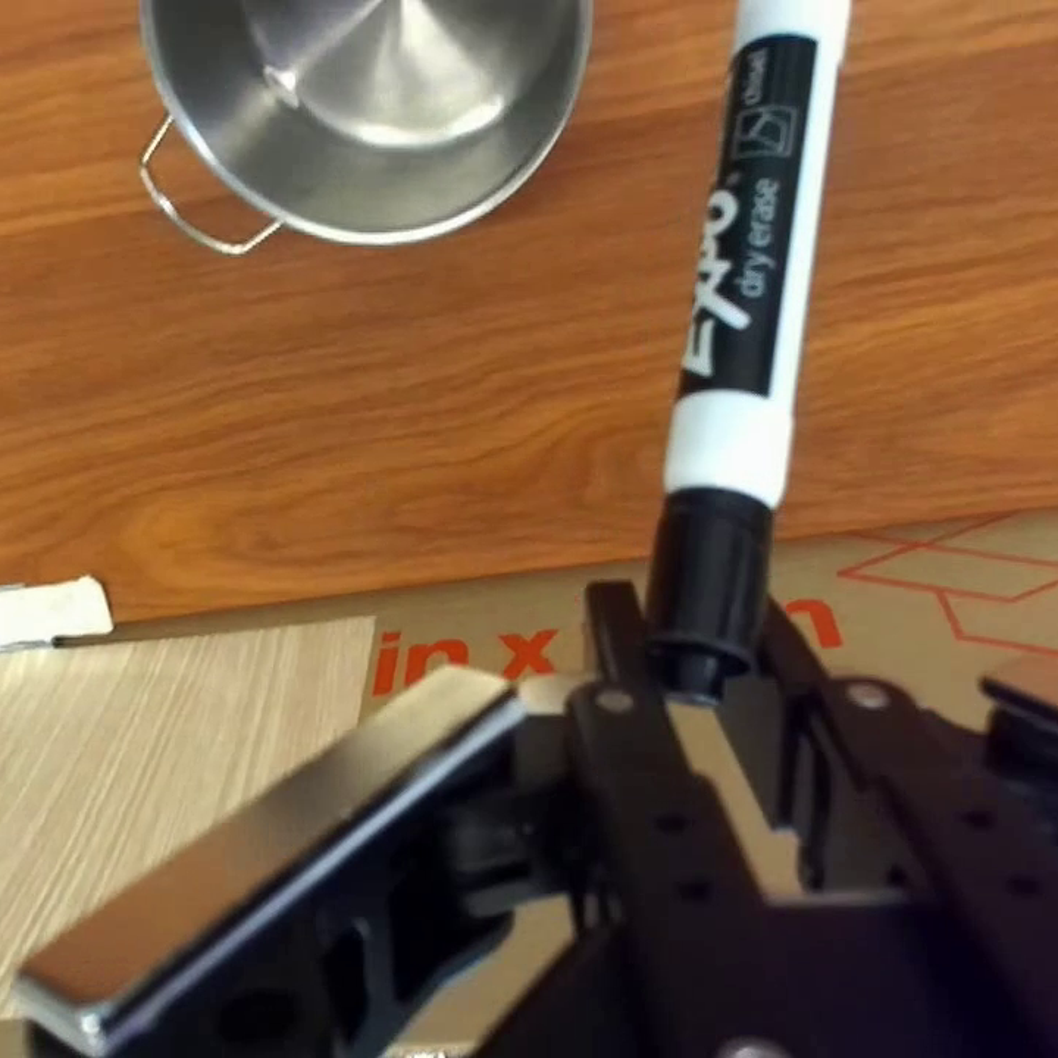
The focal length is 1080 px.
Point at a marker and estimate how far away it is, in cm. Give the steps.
Pixel: (751, 250)
Edge pixels: (686, 339), (801, 355)
Apparent span = sqrt((801 - 686)^2 + (355 - 339)^2) = 116 px
True span: about 1.7 cm
Depth = focal length * true span / apparent span = 1080 * 1.7 / 116 = 15.8 cm
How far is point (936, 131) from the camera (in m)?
0.30
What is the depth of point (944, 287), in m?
0.33
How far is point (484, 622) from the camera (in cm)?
38.1
